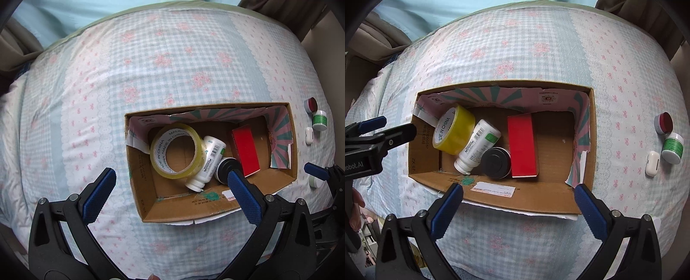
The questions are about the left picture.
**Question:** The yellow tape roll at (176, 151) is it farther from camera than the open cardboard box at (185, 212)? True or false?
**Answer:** true

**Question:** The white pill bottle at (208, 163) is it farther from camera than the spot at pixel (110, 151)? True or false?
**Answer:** false

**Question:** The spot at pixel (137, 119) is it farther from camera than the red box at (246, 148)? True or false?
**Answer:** false

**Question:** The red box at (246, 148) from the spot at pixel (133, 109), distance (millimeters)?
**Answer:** 258 mm

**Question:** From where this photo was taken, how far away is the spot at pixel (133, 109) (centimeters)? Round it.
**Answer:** 29 cm

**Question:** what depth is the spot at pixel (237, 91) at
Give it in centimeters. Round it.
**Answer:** 29 cm

